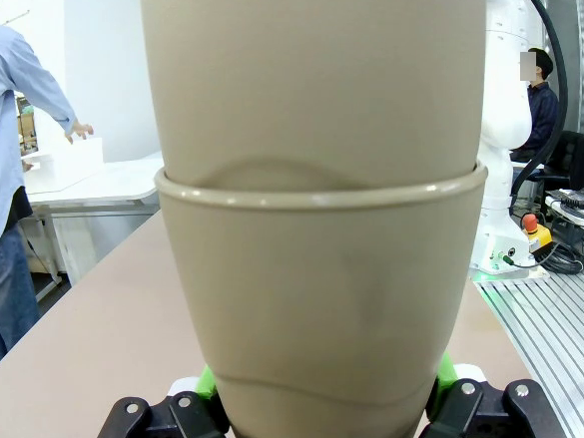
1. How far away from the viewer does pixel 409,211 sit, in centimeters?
Along the camera's viewing axis, pixel 409,211 is 6 centimeters out.
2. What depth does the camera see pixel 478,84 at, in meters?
From where the picture was taken, pixel 478,84 is about 0.06 meters away.
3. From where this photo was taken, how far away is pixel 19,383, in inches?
Seen from the camera, pixel 19,383 lies at a depth of 11 inches.
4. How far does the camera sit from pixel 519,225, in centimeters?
Along the camera's viewing axis, pixel 519,225 is 88 centimeters out.
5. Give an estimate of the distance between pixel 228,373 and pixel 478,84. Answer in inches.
Going straight from pixel 228,373 to pixel 478,84 covers 3 inches.
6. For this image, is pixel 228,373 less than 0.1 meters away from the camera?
Yes.
